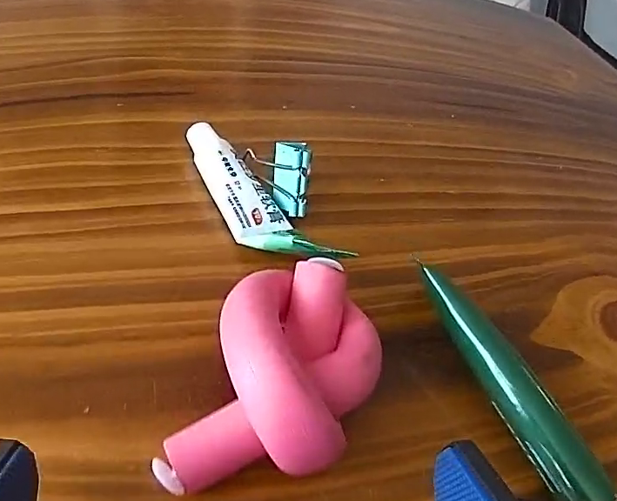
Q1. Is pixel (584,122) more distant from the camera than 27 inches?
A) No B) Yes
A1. A

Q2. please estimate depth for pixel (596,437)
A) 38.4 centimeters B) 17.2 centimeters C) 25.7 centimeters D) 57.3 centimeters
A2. B

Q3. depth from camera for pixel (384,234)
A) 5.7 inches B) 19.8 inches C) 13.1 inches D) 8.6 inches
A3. D

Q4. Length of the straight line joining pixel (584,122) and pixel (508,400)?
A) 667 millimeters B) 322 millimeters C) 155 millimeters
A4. B

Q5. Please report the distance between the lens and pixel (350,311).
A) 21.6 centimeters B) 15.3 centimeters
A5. B

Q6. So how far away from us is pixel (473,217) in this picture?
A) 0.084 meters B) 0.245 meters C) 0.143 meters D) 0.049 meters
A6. B

